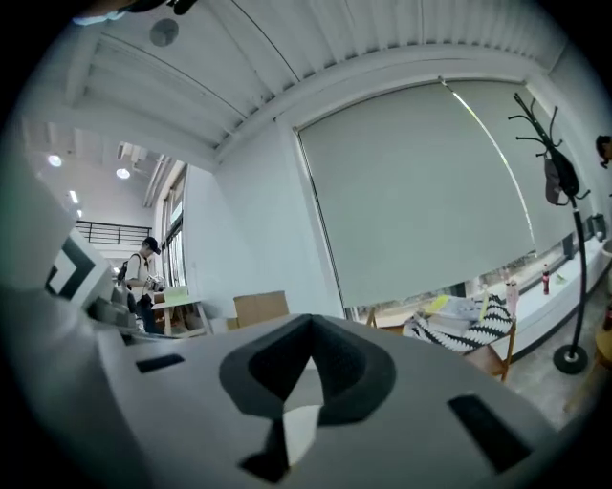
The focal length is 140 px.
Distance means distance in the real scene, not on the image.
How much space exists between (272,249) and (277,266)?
150 millimetres

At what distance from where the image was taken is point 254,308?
116.3 centimetres

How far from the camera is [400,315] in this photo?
38.47 inches

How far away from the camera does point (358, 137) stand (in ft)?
3.469

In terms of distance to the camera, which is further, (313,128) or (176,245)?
(176,245)

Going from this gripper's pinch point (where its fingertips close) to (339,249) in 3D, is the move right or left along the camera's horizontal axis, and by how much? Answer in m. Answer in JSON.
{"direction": "right", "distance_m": 0.239}

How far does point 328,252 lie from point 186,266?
234.1 centimetres

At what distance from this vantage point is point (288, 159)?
3.683ft

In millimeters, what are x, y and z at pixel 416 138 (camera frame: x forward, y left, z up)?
(842, -851, 860)

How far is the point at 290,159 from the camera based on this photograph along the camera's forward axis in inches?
43.77

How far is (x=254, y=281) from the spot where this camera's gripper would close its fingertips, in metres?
1.249

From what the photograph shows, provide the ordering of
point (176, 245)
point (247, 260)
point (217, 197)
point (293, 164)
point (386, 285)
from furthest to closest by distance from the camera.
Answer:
point (176, 245), point (217, 197), point (247, 260), point (293, 164), point (386, 285)

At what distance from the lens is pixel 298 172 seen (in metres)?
1.083

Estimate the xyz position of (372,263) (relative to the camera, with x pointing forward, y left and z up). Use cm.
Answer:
(100.0, -45.3, -13.2)

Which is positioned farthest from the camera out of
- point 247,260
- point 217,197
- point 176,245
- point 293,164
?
point 176,245

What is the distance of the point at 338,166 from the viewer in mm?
1133

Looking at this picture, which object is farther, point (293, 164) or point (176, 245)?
point (176, 245)

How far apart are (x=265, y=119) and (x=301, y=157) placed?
0.665 meters

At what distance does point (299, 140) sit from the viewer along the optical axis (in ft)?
4.280

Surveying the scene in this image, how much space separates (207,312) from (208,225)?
3.858 ft

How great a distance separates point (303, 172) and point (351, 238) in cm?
68.8

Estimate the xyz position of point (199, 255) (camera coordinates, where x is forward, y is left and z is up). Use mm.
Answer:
(1732, 1549, -146)

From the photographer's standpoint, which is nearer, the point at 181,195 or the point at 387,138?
the point at 387,138

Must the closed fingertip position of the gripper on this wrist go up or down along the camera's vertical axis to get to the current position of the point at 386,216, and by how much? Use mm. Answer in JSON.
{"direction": "up", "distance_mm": 262}

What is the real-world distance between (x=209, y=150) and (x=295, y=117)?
47.76 inches

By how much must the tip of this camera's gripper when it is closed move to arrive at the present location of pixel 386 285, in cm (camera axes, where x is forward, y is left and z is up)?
(84.0, -55.5, -23.4)

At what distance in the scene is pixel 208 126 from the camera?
4.014 ft
